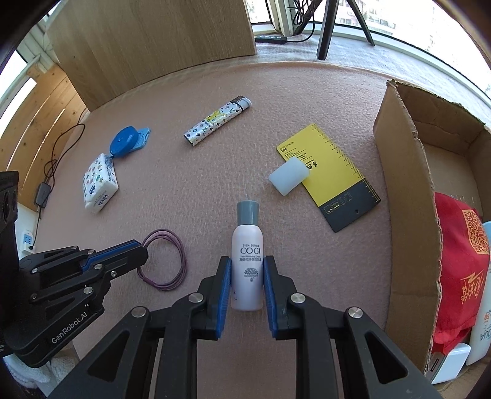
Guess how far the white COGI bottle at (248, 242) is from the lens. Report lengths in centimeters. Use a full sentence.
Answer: Relative to the camera, the white COGI bottle at (248, 242) sits at a depth of 11.5 cm.
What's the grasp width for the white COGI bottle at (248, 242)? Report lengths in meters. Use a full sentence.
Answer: The true width of the white COGI bottle at (248, 242) is 0.021 m.
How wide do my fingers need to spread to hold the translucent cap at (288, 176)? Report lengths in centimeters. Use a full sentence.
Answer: The breadth of the translucent cap at (288, 176) is about 2.0 cm.
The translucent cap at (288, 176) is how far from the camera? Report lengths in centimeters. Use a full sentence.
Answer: The range from the camera to the translucent cap at (288, 176) is 14.0 cm.
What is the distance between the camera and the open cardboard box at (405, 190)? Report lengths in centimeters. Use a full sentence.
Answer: The distance from the camera to the open cardboard box at (405, 190) is 9.2 cm.
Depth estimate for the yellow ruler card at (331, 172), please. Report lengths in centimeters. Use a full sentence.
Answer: The camera is separated from the yellow ruler card at (331, 172) by 14.3 cm.
